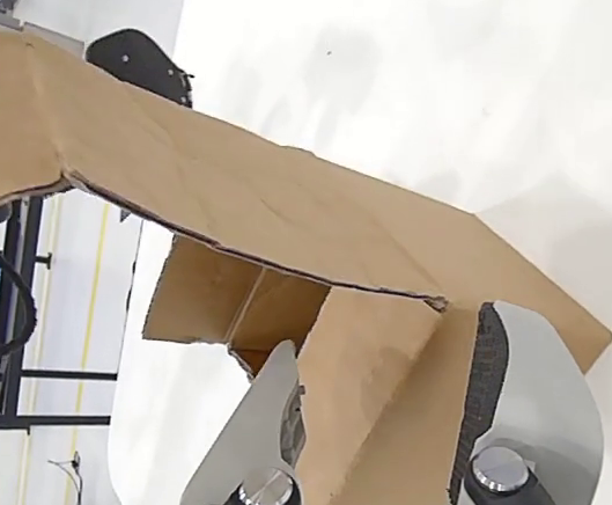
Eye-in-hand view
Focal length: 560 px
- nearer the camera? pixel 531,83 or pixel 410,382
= pixel 410,382
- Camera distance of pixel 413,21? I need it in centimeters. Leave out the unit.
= 28.1
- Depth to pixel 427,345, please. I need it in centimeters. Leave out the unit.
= 11.7
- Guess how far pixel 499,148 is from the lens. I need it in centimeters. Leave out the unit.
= 22.0
